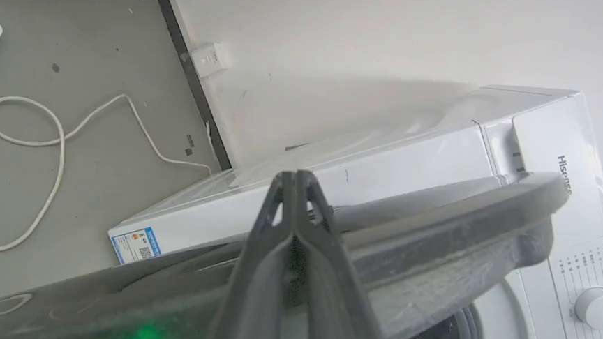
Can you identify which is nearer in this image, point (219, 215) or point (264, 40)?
point (219, 215)

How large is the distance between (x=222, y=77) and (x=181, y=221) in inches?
26.11

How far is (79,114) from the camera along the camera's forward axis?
746 millimetres

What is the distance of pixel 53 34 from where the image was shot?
0.733m

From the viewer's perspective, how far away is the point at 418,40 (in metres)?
0.993

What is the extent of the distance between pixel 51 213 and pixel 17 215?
0.191 ft

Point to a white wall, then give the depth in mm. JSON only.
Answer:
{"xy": [481, 1], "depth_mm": 936}

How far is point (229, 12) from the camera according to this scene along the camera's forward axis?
1.151 meters

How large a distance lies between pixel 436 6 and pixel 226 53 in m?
0.688

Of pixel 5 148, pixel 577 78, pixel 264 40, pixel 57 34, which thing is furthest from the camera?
pixel 264 40

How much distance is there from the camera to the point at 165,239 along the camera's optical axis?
0.691m

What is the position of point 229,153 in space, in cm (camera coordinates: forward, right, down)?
(122.1, -26.1, -5.7)

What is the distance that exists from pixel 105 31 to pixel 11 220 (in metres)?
0.550

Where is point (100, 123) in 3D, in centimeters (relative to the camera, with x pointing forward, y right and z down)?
(78.8, -47.3, -10.7)

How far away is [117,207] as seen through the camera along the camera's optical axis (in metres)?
0.767

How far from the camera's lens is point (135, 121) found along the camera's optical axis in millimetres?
889

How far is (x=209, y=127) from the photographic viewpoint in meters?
1.192

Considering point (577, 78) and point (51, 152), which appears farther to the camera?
point (577, 78)
